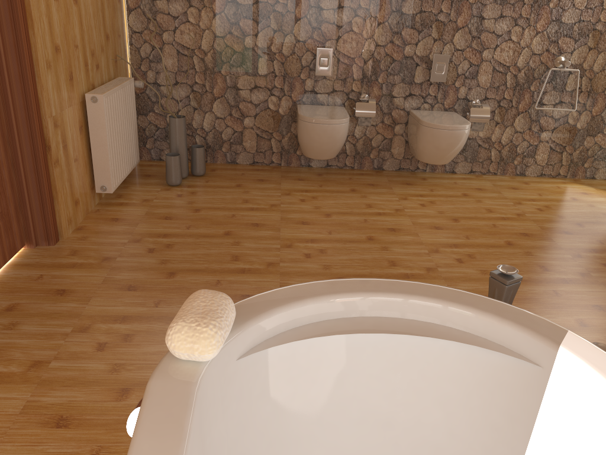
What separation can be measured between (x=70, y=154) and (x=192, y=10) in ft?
5.02

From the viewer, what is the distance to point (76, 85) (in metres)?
2.93

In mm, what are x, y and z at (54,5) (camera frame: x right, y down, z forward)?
(-1236, -1106, 2612)

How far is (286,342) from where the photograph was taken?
41.6 inches

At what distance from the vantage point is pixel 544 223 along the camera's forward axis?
345 centimetres

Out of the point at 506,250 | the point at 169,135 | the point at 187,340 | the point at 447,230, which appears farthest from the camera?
the point at 169,135

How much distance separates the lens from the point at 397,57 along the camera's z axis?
395 centimetres

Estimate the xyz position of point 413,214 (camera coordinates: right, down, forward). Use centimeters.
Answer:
(73, -9, 347)

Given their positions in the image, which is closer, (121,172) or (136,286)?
(136,286)

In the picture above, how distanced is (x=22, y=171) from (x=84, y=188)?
55cm

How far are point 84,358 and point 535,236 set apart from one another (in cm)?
263

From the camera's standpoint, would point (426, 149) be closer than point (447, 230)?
No

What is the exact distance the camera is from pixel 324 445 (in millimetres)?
1208

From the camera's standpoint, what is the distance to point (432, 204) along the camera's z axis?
3.65m

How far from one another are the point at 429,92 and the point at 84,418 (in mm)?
3343

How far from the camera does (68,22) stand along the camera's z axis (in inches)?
110

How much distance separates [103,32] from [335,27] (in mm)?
1605

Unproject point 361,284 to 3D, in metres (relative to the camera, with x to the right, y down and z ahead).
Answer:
(0.13, 0.13, 1.18)

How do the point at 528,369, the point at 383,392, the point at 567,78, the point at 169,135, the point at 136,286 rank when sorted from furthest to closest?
the point at 567,78, the point at 169,135, the point at 136,286, the point at 383,392, the point at 528,369

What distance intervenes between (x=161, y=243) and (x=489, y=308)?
2.10 meters

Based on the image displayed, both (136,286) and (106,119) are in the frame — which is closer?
(136,286)

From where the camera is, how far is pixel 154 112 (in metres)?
4.05

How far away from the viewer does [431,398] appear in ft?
3.90
